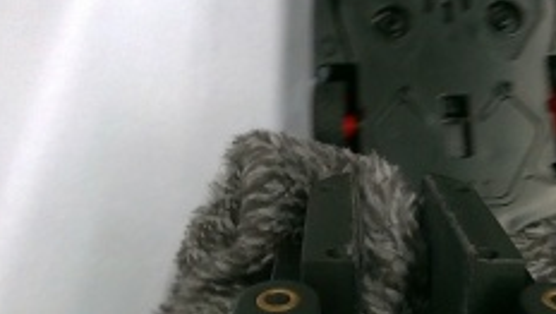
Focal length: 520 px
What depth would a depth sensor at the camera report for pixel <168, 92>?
The camera is separated from pixel <168, 92> by 0.157 meters.
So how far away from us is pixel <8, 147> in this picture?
Pixel <8, 147> appears at a camera distance of 0.154 meters.
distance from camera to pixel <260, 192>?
The range from the camera to pixel <260, 192> is 0.092 meters.
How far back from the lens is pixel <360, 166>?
Pixel <360, 166> appears at a camera distance of 0.096 meters.
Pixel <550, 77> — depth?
Pixel <550, 77> is at a depth of 0.106 meters.
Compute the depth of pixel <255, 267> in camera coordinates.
From the lens, pixel <255, 267> is about 0.090 meters away.
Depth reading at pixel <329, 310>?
The distance between the lens and pixel <329, 310> is 0.072 meters.
